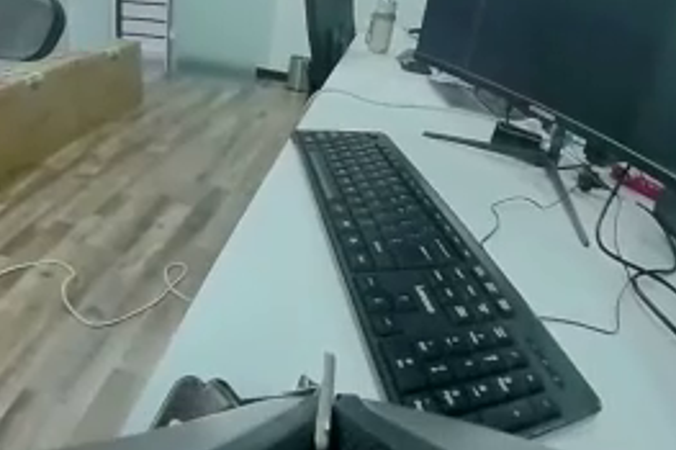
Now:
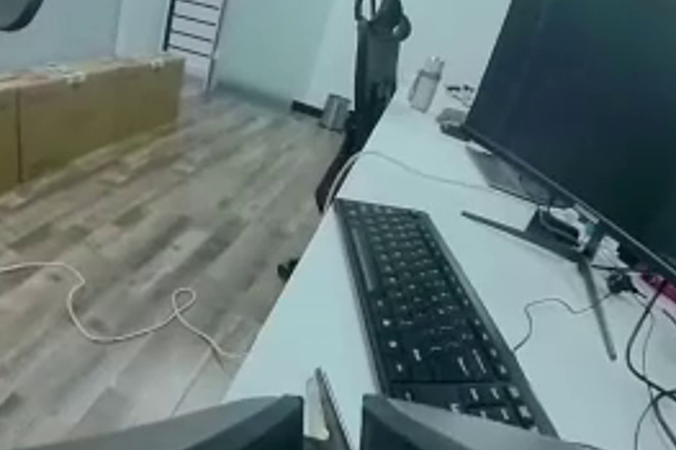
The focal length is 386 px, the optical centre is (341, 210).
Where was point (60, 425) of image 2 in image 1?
[72, 413]
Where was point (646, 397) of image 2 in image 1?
[623, 275]
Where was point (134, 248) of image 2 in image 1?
[120, 232]
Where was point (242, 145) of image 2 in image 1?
[212, 118]
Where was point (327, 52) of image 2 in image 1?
[283, 14]
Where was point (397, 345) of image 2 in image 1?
[358, 241]
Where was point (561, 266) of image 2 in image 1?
[527, 171]
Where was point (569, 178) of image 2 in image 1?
[528, 87]
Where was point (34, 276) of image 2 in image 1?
[25, 276]
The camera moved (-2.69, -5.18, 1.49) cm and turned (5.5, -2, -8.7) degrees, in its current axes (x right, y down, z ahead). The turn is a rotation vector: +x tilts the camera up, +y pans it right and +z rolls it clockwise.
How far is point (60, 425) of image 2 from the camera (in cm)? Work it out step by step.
Same point in image 1: (72, 413)
Lens distortion: too large to triangulate
Depth ≈ 76.8 cm
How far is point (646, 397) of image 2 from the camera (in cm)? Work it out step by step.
Same point in image 1: (623, 275)
Lens distortion: too large to triangulate
Depth ≈ 35.0 cm
